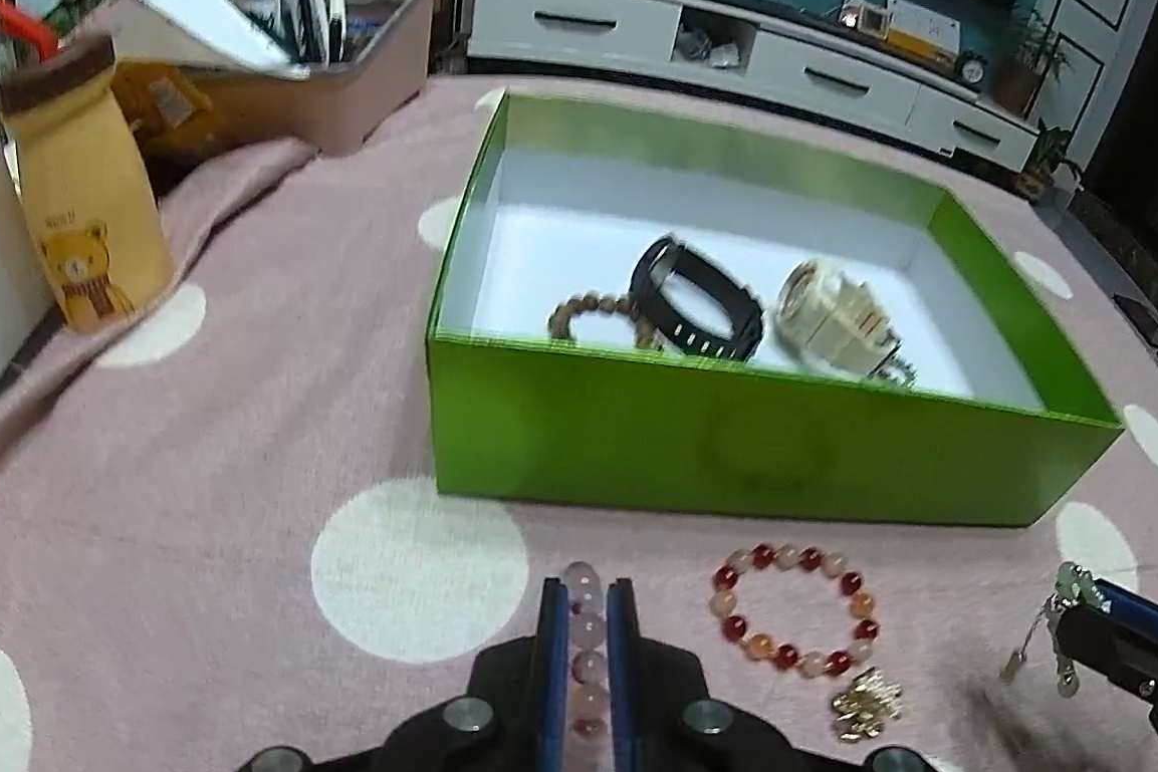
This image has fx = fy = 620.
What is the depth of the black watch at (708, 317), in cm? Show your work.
Physical span ≈ 6.7 cm
Edge pixels: (638, 261), (753, 352)
Span in the image = √((753 − 638)² + (352 − 261)²) = 147 px
Distance from the camera = focal length × physical span / span in the image = 620 × 6.7 / 147 = 28.3 cm
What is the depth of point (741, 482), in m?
0.207
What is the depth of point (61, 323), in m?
0.236
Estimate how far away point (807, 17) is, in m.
1.566
